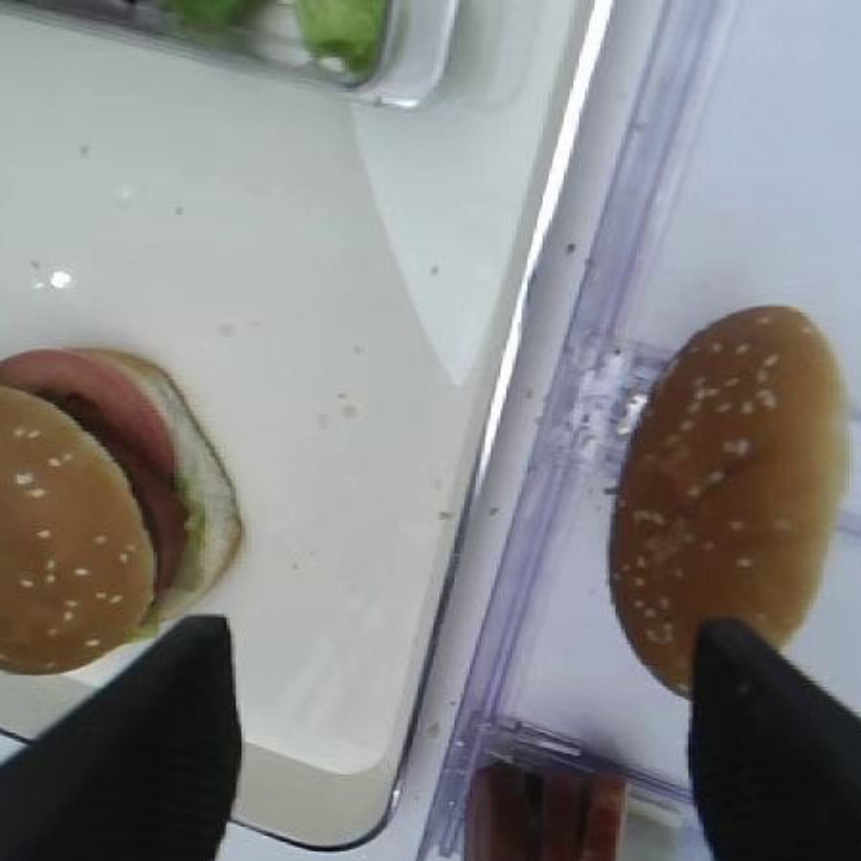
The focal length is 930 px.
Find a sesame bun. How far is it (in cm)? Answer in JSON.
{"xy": [735, 474], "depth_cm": 17.9}
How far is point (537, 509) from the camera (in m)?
0.273
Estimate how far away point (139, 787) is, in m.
0.089
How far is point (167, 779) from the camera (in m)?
0.095
